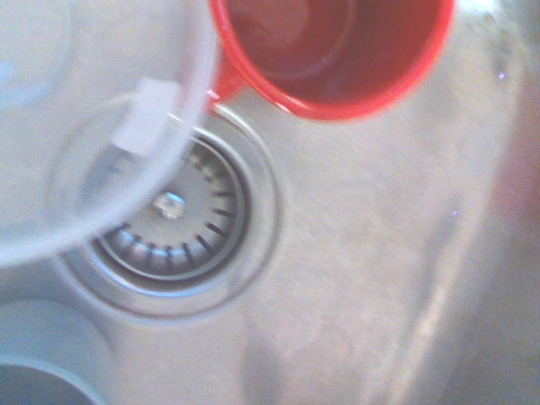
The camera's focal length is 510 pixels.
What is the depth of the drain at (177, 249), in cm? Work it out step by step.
Real span: about 11.4 cm
Edges: (117, 309), (272, 158)
Span in the image = sqrt((272 - 117)^2 + (309 - 158)^2) = 216 px
Depth = focal length * real span / span in the image = 510 * 11.4 / 216 = 26.9 cm
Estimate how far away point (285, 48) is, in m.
0.26
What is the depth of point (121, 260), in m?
0.27
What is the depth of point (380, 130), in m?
0.28
